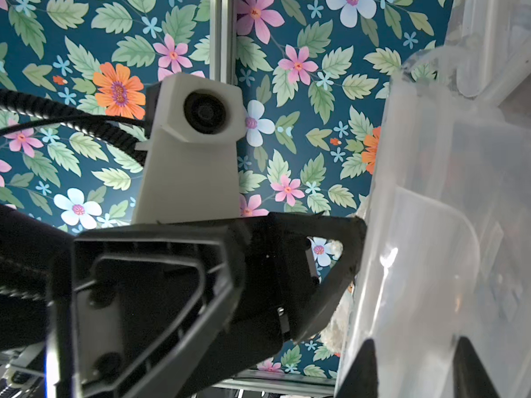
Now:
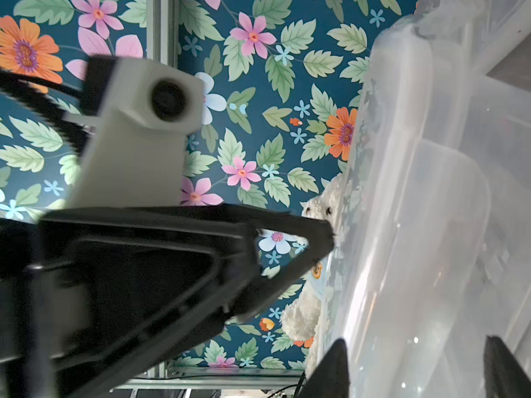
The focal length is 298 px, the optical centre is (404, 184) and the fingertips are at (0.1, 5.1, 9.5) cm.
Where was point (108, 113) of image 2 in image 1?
[154, 132]
